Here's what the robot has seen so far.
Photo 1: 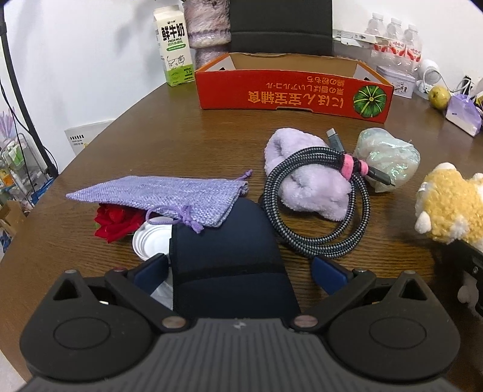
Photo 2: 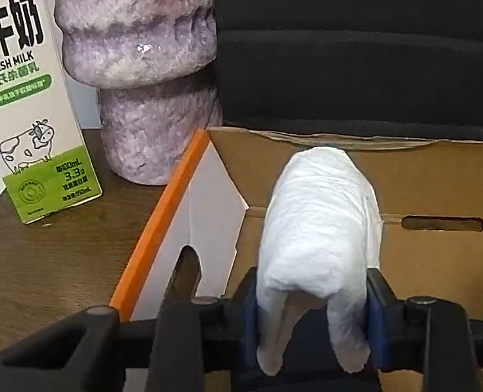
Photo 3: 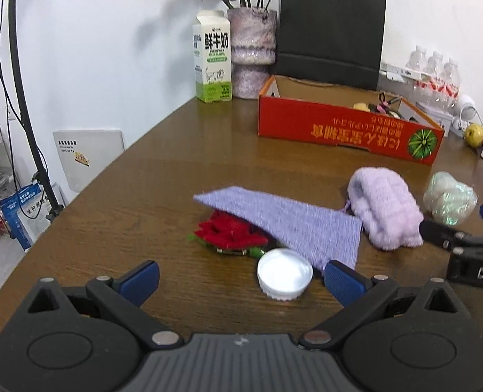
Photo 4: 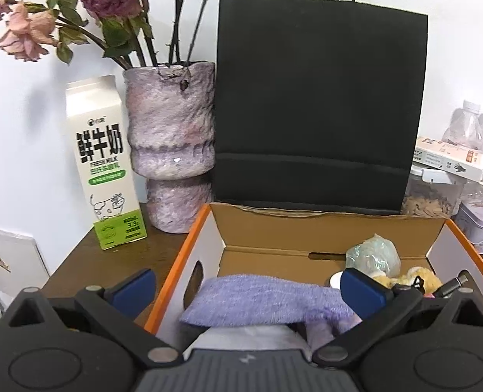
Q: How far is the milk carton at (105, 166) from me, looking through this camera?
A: approx. 33.6 cm
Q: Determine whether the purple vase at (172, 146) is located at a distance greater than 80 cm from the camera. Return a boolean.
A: false
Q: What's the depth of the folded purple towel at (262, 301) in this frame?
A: approx. 23.8 cm
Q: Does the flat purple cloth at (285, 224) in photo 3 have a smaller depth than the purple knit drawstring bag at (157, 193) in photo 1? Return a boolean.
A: false
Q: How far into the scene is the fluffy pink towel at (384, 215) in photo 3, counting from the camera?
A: approx. 21.2 cm
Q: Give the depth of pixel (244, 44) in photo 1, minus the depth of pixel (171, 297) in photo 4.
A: 24.5 cm
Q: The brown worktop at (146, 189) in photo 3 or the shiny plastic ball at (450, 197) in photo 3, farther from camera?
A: the brown worktop
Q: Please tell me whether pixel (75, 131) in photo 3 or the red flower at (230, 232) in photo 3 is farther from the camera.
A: pixel (75, 131) in photo 3
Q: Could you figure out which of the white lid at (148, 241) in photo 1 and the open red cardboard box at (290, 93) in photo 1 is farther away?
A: the open red cardboard box
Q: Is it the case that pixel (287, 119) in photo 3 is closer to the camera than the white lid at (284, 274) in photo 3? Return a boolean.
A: false
